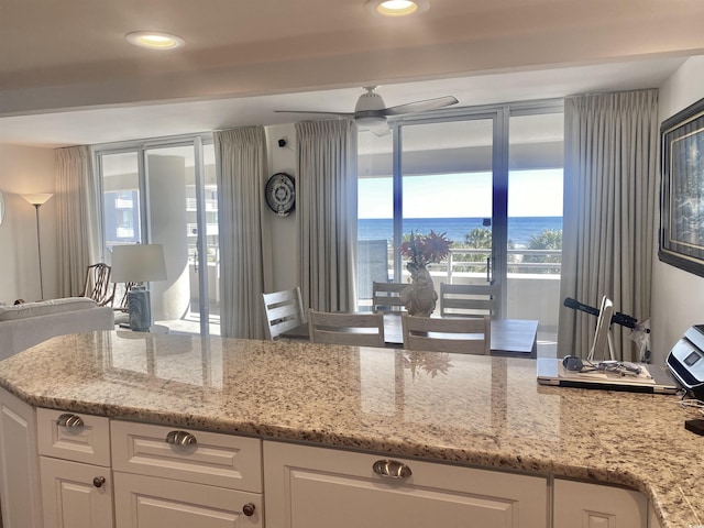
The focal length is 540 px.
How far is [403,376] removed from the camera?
5.89 feet

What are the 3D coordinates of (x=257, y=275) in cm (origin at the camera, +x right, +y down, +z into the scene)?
(-98, 12, 561)

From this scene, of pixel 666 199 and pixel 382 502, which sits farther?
pixel 666 199

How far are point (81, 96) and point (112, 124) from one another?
2.82 meters

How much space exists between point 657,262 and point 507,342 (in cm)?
180

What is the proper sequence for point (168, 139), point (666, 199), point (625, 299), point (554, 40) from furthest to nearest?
point (168, 139), point (625, 299), point (666, 199), point (554, 40)

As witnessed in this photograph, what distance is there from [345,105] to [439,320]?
105 inches

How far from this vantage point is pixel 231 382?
1.74 metres

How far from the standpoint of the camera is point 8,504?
6.31ft

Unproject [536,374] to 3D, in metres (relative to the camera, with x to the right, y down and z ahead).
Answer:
(0.60, 0.36, 1.77)

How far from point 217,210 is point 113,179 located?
1.95 meters

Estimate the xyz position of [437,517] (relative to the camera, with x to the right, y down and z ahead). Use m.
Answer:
(0.20, 0.60, 1.27)

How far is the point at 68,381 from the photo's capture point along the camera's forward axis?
1.81 metres

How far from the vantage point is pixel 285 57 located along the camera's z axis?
8.03 ft

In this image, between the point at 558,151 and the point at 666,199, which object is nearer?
the point at 666,199

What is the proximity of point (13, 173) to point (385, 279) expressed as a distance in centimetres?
497

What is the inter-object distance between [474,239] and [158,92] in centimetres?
303

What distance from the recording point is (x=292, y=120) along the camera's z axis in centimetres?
517

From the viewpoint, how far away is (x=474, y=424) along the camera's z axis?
1.36m

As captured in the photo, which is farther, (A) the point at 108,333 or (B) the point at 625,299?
(B) the point at 625,299

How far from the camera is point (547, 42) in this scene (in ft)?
7.09

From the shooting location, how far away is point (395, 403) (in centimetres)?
153

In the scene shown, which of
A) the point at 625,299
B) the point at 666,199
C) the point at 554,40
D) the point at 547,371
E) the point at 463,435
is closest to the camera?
the point at 463,435
